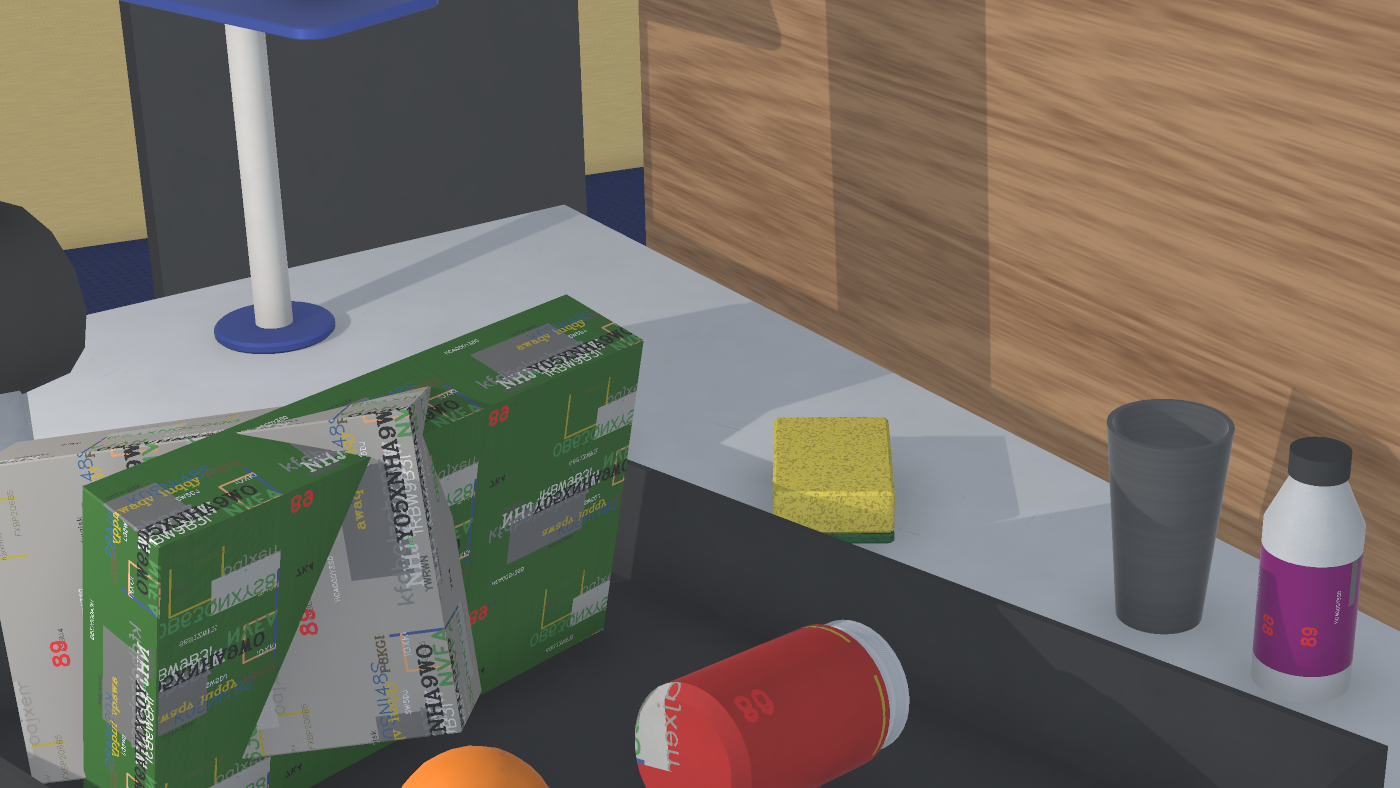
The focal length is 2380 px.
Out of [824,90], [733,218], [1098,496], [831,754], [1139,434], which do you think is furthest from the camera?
[733,218]

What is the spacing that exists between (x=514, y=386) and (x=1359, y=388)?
0.519 m

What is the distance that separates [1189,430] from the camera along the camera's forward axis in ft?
4.167

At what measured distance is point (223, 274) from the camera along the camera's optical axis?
287.1 centimetres

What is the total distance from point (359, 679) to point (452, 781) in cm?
9.4

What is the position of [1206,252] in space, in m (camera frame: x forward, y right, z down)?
(1.439, 0.306, -0.086)

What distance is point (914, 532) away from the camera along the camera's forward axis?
138.1cm

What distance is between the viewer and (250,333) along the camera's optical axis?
1666 millimetres

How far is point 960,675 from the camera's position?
3.863 ft

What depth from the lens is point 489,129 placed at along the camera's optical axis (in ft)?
9.887

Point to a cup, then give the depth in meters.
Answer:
(1165, 508), 1.229 meters

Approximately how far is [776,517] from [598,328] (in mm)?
141

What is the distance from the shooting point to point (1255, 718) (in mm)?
1061

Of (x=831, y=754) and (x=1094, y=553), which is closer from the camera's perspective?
(x=831, y=754)

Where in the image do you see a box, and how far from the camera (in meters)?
(273,513), 1.032 meters

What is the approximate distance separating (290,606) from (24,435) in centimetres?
28.6

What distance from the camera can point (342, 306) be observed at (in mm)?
1731

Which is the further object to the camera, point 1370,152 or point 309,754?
point 1370,152

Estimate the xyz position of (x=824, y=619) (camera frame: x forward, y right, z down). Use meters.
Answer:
(1.231, 0.064, 0.117)
